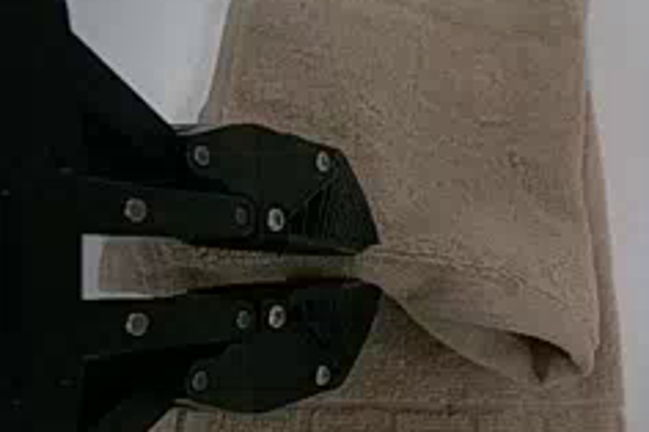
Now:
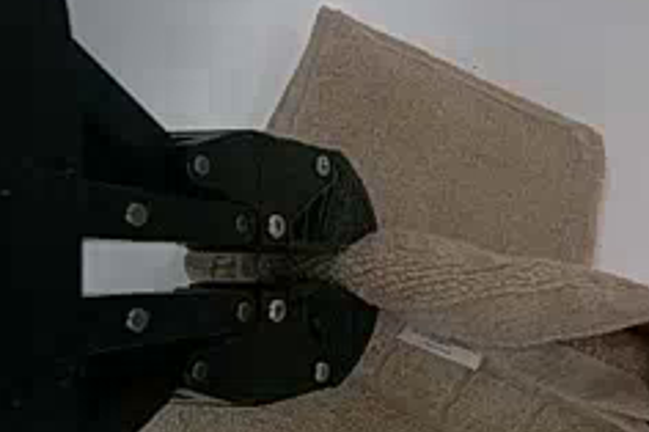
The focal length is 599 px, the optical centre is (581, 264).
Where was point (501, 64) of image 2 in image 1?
out of view
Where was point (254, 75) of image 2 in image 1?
out of view
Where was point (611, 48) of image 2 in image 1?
out of view
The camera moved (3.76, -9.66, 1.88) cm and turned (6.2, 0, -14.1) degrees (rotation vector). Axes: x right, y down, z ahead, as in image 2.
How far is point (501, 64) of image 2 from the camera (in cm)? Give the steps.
Match in image 1: out of view, so can't triangulate
Depth ≈ 39.4 cm
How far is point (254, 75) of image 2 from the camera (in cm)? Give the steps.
Match in image 1: out of view, so can't triangulate
Depth ≈ 30.4 cm
